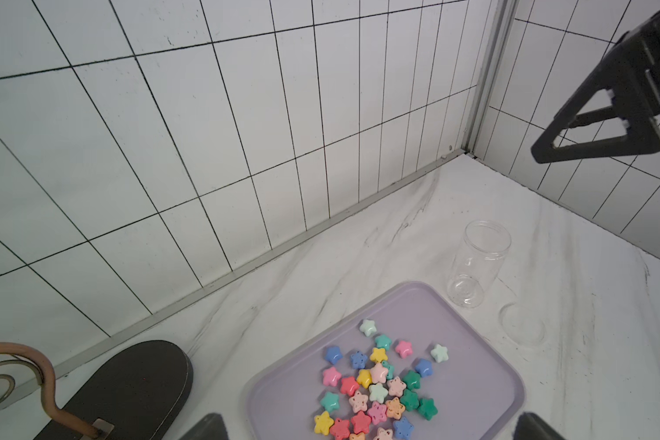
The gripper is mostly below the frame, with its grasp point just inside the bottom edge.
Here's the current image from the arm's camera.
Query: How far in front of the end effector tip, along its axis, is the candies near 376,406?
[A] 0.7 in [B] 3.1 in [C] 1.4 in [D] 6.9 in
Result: D
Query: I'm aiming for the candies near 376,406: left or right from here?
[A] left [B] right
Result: B
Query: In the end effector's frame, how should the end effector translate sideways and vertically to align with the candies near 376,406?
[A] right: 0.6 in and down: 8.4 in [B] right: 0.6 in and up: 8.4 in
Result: A
